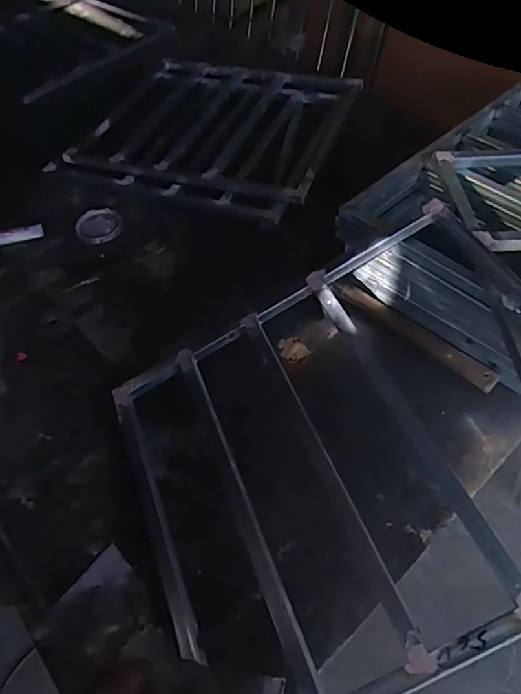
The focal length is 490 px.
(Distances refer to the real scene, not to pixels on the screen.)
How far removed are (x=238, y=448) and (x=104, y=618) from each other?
0.26 metres

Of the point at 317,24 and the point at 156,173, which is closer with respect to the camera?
the point at 156,173

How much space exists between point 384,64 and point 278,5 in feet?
1.39

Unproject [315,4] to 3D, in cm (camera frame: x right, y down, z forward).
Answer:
(17.4, -107.7, 153.2)

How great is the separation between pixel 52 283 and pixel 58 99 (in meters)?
0.68

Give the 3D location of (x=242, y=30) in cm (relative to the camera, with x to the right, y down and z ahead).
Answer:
(-6.4, -114.4, 176.1)

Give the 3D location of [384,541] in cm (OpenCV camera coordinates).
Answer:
(15.7, 24.8, 62.1)

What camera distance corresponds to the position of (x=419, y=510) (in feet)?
2.08

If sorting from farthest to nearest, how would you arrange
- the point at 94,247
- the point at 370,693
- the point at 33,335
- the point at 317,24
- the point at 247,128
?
the point at 317,24, the point at 247,128, the point at 94,247, the point at 33,335, the point at 370,693

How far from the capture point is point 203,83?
1.23 m

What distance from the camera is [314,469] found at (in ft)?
2.14

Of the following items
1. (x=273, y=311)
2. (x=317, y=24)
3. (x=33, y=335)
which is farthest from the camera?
(x=317, y=24)

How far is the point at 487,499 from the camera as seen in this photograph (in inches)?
54.65

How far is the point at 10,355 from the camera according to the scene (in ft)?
2.65

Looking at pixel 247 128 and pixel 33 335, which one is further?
pixel 247 128

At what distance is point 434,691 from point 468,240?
106.6 centimetres

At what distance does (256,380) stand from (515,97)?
75.2 centimetres

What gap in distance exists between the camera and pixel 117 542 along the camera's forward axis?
2.040ft

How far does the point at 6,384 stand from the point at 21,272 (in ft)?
0.73

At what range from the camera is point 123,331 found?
809 mm

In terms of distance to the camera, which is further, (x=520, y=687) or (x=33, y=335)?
(x=520, y=687)

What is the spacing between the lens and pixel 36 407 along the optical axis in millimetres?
733

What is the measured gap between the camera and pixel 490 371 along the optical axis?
731 mm
